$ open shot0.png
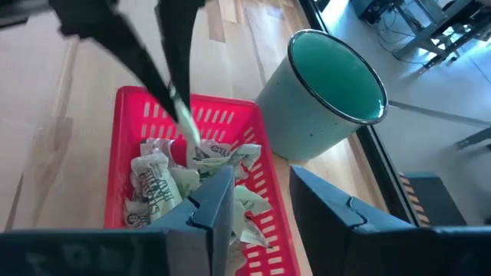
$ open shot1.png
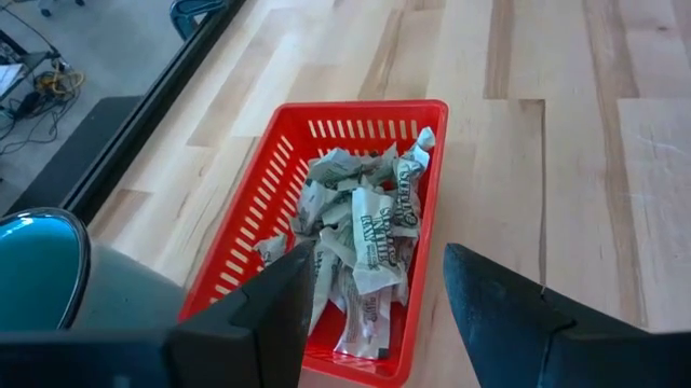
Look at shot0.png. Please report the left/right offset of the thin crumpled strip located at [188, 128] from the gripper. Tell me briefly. Roughly 4.7 centimeters left for the thin crumpled strip located at [188, 128].
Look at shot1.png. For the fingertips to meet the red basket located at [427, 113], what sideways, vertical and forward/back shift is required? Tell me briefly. 3.6 centimeters right, 3.2 centimeters up and 11.3 centimeters forward from the fingertips.
